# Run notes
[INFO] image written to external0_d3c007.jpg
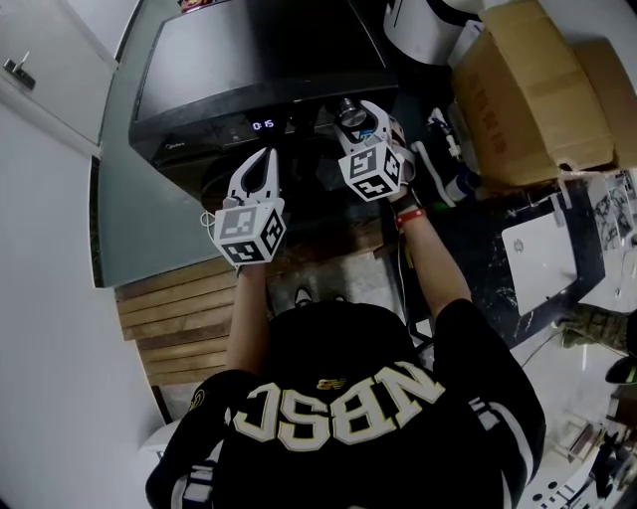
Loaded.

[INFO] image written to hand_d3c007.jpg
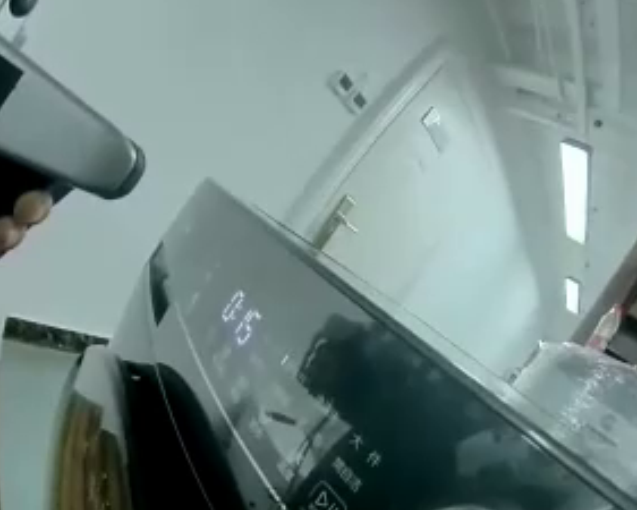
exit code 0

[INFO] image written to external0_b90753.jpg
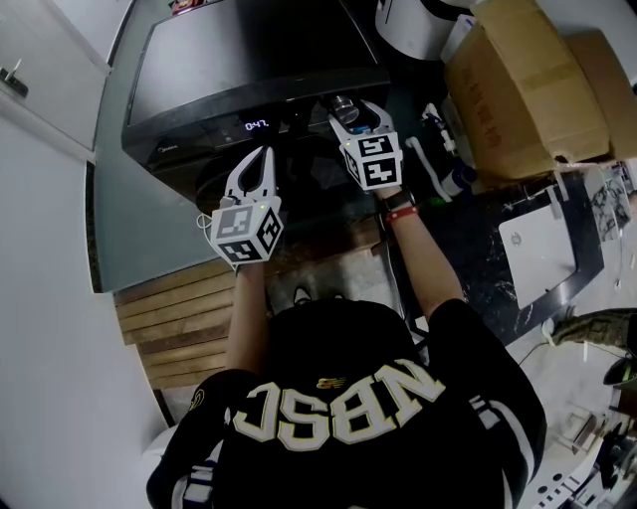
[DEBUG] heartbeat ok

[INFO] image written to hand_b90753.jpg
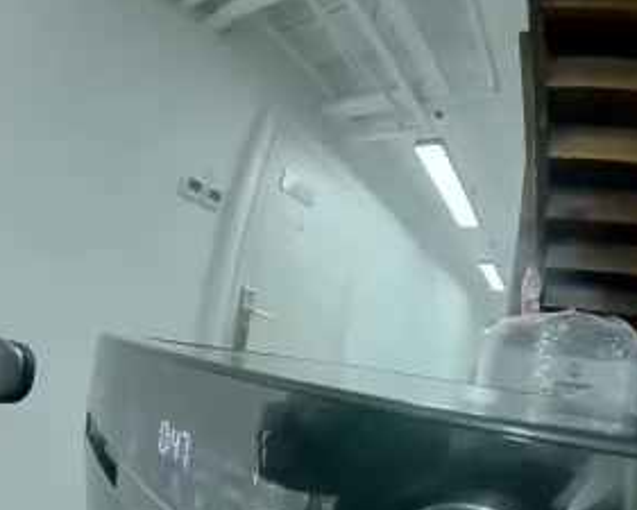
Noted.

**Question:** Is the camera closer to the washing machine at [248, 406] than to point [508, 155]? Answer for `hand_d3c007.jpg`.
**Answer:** Yes

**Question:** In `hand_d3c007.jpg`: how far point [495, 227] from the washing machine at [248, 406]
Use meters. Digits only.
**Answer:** 2.92

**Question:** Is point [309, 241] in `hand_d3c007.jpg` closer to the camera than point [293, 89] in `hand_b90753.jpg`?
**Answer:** Yes

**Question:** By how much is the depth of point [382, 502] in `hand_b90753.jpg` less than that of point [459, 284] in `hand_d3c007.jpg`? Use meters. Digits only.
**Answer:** 2.62

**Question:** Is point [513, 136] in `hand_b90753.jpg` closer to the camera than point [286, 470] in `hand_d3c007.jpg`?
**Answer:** No

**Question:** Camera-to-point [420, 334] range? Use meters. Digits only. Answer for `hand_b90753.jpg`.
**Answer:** 3.37

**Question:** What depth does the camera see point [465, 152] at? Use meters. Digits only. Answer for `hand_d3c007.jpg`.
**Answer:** 2.15

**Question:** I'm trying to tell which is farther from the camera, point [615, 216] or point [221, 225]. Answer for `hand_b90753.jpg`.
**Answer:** point [221, 225]

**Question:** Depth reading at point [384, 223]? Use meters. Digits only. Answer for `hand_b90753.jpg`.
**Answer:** 2.87

